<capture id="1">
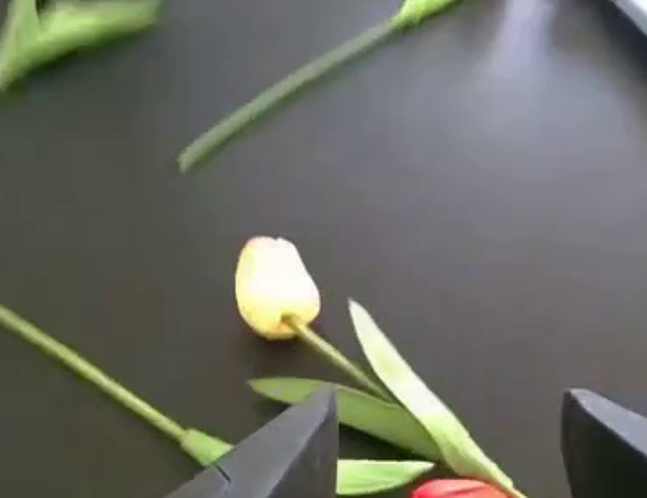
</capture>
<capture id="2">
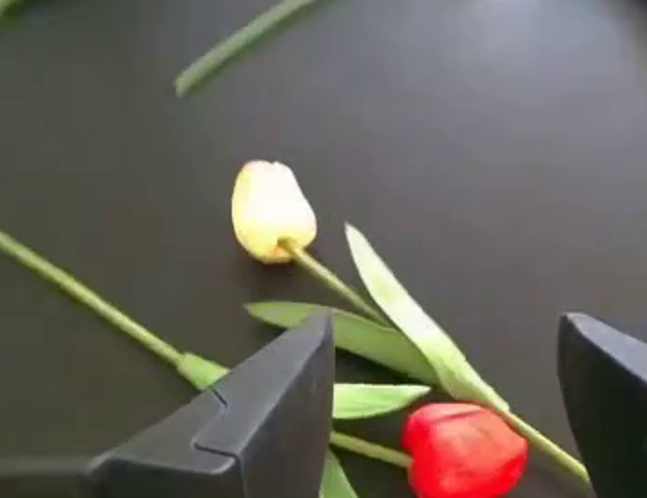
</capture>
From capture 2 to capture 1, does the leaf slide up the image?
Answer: No.
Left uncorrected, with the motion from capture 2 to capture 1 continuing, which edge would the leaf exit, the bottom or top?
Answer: Bottom.
